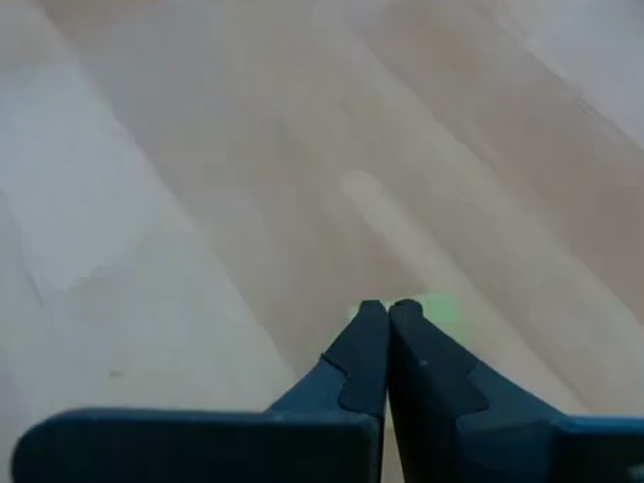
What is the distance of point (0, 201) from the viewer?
0.556 feet

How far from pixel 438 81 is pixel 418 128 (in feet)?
0.076

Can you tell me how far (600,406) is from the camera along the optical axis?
13.0 centimetres

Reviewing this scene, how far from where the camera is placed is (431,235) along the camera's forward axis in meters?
0.153

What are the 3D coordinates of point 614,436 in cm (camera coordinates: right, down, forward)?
(2.2, 1.5, 3.4)

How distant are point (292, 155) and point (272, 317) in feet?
0.195

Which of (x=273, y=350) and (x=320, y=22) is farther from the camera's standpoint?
(x=320, y=22)

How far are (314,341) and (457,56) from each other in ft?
0.406

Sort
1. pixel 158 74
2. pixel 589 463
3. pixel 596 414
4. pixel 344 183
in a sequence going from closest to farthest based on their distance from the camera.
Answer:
pixel 589 463 < pixel 596 414 < pixel 344 183 < pixel 158 74

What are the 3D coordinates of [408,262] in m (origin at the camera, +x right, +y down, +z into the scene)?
(0.029, 0.007, 0.150)

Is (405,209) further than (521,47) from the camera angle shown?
No

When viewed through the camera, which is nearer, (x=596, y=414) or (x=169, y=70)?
(x=596, y=414)

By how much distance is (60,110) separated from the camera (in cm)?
18.3

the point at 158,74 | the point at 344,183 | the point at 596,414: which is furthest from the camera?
the point at 158,74

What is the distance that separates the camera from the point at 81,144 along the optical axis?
176 mm

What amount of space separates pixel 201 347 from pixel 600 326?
12.4 cm

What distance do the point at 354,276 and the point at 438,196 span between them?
41 millimetres

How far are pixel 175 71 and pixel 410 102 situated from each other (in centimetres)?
9.4

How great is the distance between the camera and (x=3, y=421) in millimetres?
141

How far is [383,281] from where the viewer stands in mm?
148

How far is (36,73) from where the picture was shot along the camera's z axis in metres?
0.190

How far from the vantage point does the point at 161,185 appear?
0.167 meters

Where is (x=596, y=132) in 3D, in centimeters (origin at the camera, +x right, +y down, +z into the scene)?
(10.0, -4.0, 16.2)
